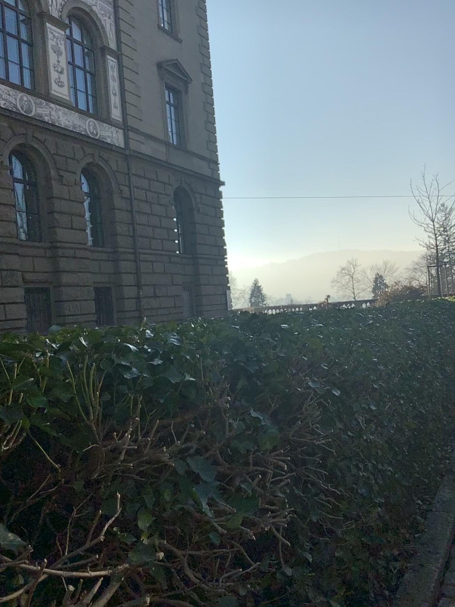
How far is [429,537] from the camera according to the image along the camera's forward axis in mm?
3274

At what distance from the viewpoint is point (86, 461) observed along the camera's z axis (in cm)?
129

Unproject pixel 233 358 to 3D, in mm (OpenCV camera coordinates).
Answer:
(19, 182, 1818)

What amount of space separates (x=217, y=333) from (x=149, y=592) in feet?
2.79

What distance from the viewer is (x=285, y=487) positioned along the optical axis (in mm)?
1895

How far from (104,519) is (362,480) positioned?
1.69 metres

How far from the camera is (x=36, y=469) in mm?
1232

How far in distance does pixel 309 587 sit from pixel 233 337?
828mm

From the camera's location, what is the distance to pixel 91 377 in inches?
47.6

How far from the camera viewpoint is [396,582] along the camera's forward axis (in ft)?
9.10

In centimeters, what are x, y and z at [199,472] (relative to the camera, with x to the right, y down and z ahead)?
(-7, 43, 144)

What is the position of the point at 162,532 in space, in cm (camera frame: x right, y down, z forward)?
(-16, 57, 139)

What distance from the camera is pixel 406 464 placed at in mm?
3908

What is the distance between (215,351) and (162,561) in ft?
1.99

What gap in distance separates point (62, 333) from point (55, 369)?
0.12 m

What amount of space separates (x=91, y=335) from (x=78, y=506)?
1.19 ft

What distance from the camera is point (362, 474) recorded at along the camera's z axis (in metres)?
2.62

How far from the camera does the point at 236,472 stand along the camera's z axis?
1667mm
